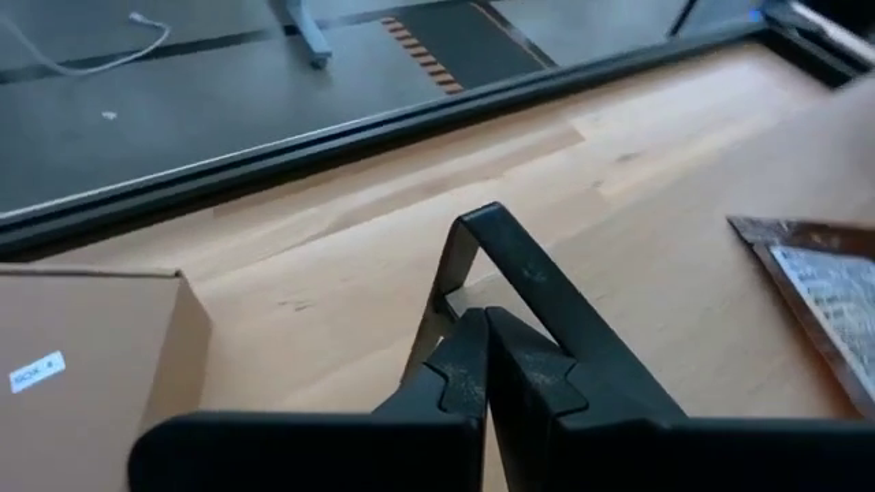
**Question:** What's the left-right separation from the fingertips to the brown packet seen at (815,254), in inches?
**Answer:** 4in to the right

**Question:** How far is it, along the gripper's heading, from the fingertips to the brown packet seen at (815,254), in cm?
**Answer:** 4cm

